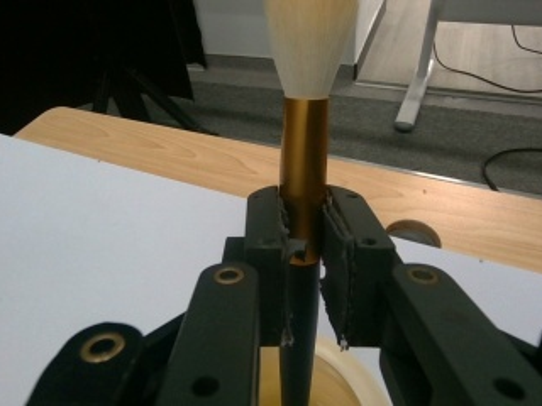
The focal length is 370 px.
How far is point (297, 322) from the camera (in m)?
0.098
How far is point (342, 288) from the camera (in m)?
0.079
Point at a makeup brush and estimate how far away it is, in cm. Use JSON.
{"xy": [310, 22], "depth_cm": 8.0}
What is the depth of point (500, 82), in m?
1.458
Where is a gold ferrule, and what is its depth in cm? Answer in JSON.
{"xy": [305, 137], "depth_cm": 8.9}
